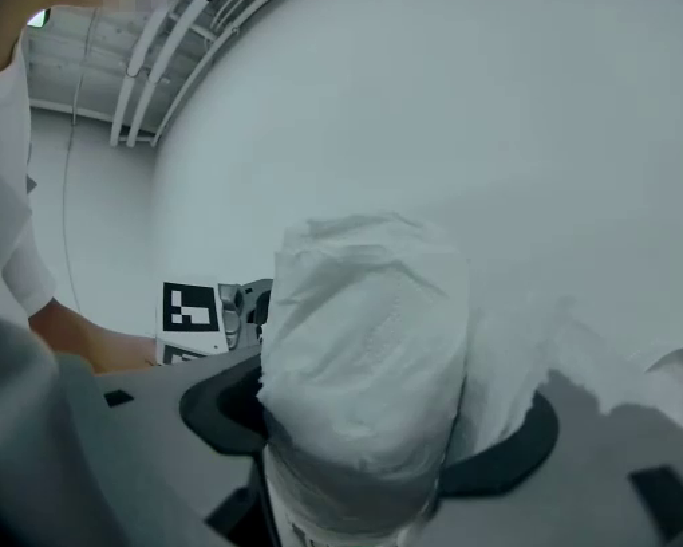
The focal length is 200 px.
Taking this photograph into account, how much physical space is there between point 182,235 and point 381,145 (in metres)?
1.138

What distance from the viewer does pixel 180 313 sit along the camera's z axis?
0.162 m

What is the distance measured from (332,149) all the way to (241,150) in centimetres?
41.4

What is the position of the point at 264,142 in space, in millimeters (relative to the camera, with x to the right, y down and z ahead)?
(-248, -395, 533)

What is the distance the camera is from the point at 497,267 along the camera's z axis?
0.275 m

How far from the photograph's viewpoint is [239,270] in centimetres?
64.8

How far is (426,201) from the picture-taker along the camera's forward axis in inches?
12.68

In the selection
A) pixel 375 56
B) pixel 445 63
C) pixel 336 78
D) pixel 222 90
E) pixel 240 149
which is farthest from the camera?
pixel 222 90

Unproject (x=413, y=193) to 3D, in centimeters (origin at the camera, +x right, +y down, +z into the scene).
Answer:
(12.9, -14.3, 33.3)

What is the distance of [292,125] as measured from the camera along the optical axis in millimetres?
468

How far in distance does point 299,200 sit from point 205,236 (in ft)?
1.874

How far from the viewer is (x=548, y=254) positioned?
0.744 ft

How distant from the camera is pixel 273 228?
1.750 feet

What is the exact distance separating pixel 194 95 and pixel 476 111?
5.833ft

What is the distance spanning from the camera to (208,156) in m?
0.758

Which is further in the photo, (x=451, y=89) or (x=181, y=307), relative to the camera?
(x=451, y=89)

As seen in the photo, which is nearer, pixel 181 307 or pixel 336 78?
pixel 181 307

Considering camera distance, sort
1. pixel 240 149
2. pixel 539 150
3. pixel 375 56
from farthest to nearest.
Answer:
pixel 240 149 → pixel 375 56 → pixel 539 150

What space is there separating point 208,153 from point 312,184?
28.39 inches

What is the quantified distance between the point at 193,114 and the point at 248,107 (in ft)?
2.681

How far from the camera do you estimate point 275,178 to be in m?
0.516

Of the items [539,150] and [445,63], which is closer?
[539,150]

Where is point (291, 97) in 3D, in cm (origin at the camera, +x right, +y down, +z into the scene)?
(-16.4, -51.6, 46.5)
